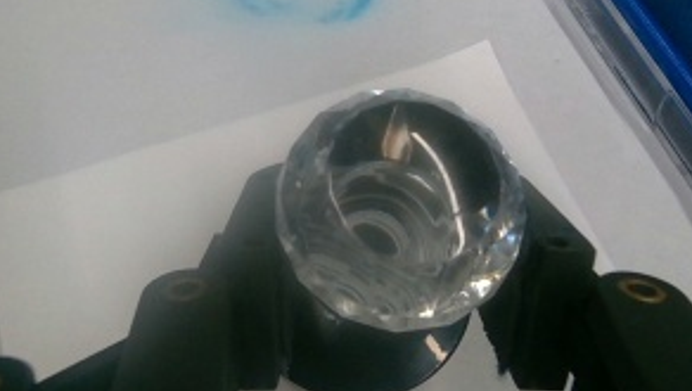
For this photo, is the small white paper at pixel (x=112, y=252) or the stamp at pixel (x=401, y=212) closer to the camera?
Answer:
The stamp is nearer the lens.
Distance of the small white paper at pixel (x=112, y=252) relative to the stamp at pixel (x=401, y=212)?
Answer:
That's roughly 3.0 in.
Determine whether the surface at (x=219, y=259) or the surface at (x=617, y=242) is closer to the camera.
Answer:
Closer: the surface at (x=219, y=259)
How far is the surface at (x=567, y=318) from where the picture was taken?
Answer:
That's 3.2 in.
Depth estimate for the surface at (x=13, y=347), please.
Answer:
Depth: 4.6 in.
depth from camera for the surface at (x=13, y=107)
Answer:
Somewhere near 5.4 in.
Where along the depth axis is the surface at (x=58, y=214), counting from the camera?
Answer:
Somewhere near 5.1 in.
